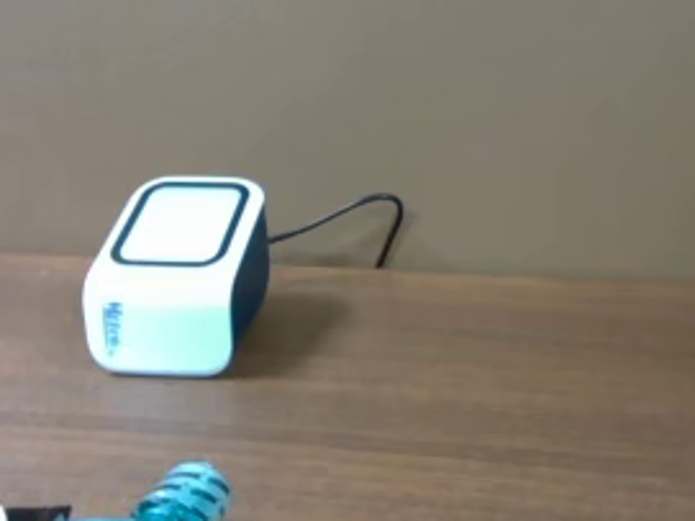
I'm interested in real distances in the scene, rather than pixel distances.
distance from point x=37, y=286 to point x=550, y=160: 15.3 inches.
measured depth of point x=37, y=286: 25.9 inches.
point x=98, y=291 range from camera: 20.1 inches.
